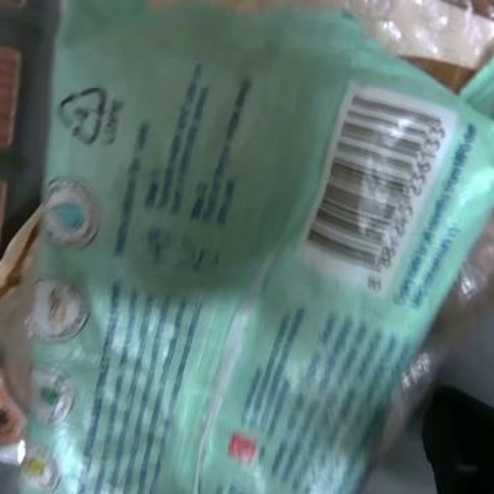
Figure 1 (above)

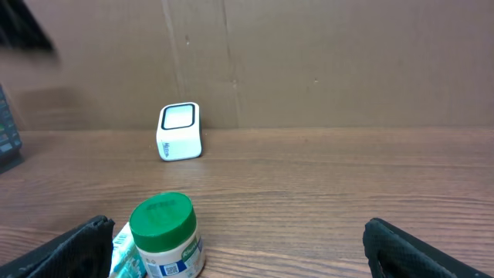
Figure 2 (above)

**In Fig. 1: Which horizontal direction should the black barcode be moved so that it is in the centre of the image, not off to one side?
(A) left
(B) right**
A

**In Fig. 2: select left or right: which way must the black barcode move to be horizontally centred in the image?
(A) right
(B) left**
A

